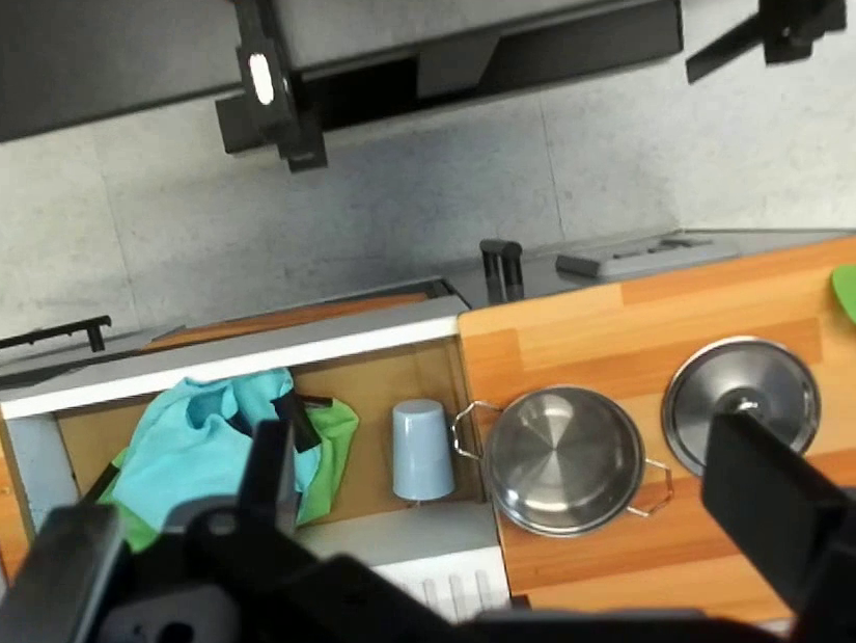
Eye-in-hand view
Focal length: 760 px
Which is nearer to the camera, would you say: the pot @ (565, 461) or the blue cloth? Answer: The pot is nearer the lens.
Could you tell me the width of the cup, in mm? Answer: 42 mm wide.
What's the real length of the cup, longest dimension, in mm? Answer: I'd guess 76 mm.
